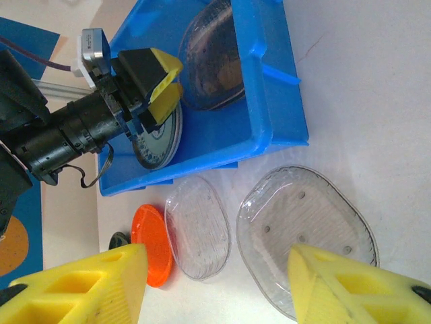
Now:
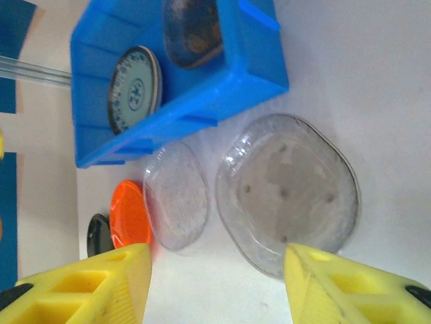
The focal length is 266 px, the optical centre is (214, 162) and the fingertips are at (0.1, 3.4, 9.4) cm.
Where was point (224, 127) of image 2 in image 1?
[244, 166]
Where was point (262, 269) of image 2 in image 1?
[282, 310]
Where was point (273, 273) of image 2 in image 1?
[292, 315]
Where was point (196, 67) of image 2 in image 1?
[216, 109]
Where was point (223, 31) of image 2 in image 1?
[247, 96]
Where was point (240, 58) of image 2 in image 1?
[264, 129]
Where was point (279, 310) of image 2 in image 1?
out of view
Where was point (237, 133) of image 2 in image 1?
[257, 175]
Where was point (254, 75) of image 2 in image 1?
[277, 138]
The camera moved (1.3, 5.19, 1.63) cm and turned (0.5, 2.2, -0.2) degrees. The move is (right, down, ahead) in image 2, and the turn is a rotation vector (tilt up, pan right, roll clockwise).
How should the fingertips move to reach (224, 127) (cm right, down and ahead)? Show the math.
In image 1: (244, 166)
Lens distortion: small
Without the rotation = (244, 166) rotated by (-0.5, -2.2, 0.2) degrees = (234, 168)
Parallax in y = 168 − 127 = 41 px
Pixels from centre = 168 − 162 = 6 px
Depth = (focal length × move down − pixels from centre × move ahead) / parallax = (266 × 5.19 − 6 × 1.63) / 41 = (1380.54 − 9.78) / 41 = 1370.76 / 41 = 33.4 cm
Right of the camera = (x − centre x) × depth / focal length = (224 − 214) × 33.4 / 266 = 1.3 cm
Down from the camera = (y − centre y) × depth / focal length = (127 − 162) × 33.4 / 266 = -4.4 cm
From the fingertips = (right, down, depth) − fingertips = (1.3, -4.4, 33.4) − (0.1, 3.4, 9.4) = (1.2, -7.8, 24.0) cm
Between the fingers? no
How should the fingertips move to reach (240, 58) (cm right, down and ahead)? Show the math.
In image 1: (264, 129)
Lens distortion: small
Without the rotation = (264, 129) rotated by (-0.5, -2.2, 0.2) degrees = (254, 132)
Parallax in y = 132 − 58 = 74 px
Pixels from centre = 132 − 162 = -30 px
Depth = (focal length × move down − pixels from centre × move ahead) / parallax = (266 × 5.19 − (-30) × 1.63) / 74 = (1380.54 − (-48.9)) / 74 = 1429.44 / 74 = 19.3 cm
Right of the camera = (x − centre x) × depth / focal length = (240 − 214) × 19.3 / 266 = 1.9 cm
Down from the camera = (y − centre y) × depth / focal length = (58 − 162) × 19.3 / 266 = -7.5 cm
From the fingertips = (right, down, depth) − fingertips = (1.9, -7.5, 19.3) − (0.1, 3.4, 9.4) = (1.8, -10.9, 9.9) cm
Between the fingers? no
